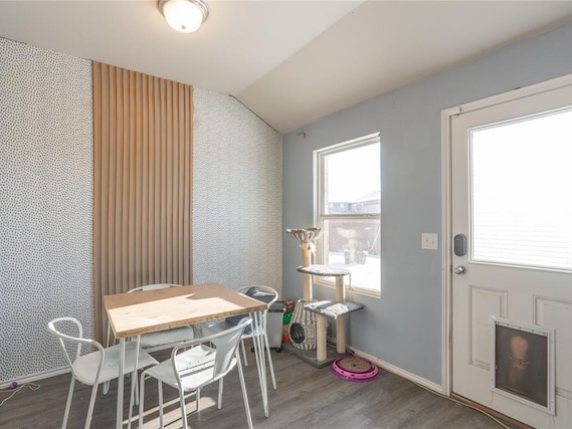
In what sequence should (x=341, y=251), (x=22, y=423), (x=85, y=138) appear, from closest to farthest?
(x=22, y=423) → (x=85, y=138) → (x=341, y=251)

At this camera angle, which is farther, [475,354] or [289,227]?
[289,227]

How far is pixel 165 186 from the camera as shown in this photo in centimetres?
306

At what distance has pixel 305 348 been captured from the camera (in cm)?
306

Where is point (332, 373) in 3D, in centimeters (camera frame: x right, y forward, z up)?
(39, 267, -136)

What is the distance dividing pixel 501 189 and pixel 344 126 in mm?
1526

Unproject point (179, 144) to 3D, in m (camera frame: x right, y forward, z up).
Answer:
(-1.10, 3.16, 0.72)

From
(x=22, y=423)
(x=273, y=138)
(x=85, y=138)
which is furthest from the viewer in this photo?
(x=273, y=138)

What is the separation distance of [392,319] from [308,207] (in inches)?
59.2

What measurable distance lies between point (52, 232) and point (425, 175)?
121 inches

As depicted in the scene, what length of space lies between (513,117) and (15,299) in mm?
3802

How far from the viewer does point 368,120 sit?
2.91m

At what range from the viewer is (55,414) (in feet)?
6.73

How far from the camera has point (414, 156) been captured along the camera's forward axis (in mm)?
2530

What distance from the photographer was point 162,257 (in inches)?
120

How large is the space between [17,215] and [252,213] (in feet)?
7.13

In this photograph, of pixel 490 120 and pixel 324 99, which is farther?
pixel 324 99

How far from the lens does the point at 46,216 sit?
251 cm

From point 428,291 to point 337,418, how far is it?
1134mm

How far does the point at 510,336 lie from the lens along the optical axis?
2.04 m

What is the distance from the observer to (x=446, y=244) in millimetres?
2331

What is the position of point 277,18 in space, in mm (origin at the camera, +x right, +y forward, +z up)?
(-59, 2237, 1411)

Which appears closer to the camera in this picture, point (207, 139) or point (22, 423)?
point (22, 423)
